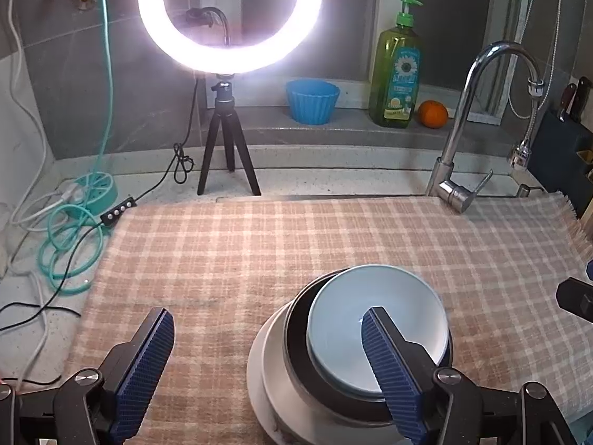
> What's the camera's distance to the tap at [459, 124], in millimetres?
Looks like 445 millimetres.
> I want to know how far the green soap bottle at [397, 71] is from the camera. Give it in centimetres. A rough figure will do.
It's roughly 54 centimetres from the lens.
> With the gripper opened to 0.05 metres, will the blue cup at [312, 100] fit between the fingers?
No.
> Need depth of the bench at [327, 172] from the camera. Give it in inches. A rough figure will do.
Roughly 26 inches.
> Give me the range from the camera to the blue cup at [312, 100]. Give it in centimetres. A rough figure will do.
58 centimetres or so.
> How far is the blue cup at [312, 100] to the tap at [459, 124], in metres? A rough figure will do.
They're about 0.27 metres apart.
